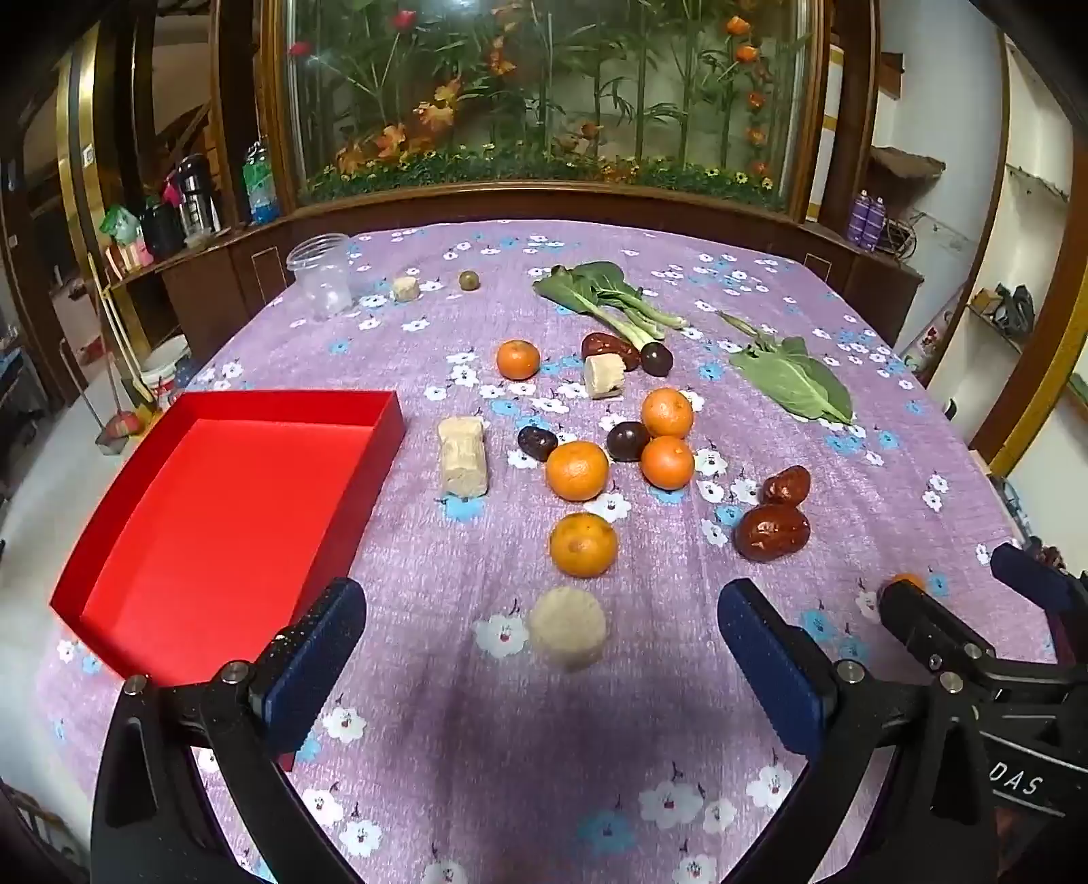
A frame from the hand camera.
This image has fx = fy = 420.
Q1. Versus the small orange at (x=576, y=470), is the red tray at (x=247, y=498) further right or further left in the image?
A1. left

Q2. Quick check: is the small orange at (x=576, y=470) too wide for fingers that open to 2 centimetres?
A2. Yes

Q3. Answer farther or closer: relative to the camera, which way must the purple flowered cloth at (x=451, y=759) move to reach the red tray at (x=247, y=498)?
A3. farther

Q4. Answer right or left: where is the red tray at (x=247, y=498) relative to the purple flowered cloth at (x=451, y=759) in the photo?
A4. left

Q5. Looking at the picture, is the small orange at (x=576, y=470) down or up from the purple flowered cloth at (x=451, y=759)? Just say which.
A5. up

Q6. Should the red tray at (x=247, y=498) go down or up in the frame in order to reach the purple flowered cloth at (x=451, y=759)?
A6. down

